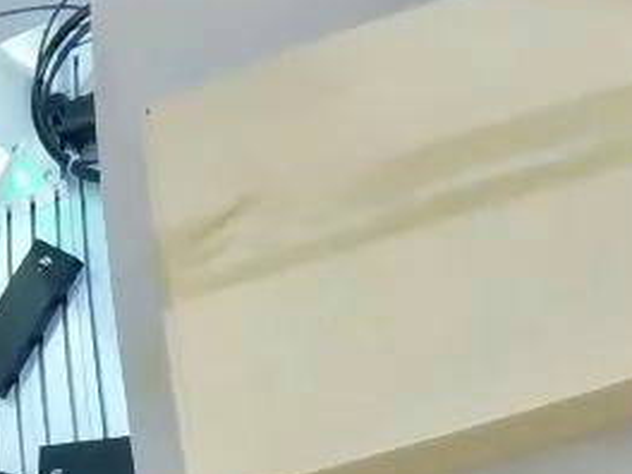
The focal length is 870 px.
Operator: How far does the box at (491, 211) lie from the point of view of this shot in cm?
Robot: Around 42.7 cm
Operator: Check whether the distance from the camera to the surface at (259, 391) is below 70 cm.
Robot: Yes
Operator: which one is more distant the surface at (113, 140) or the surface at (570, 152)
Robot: The surface at (113, 140)
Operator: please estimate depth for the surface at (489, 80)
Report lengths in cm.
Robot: Around 46.2 cm
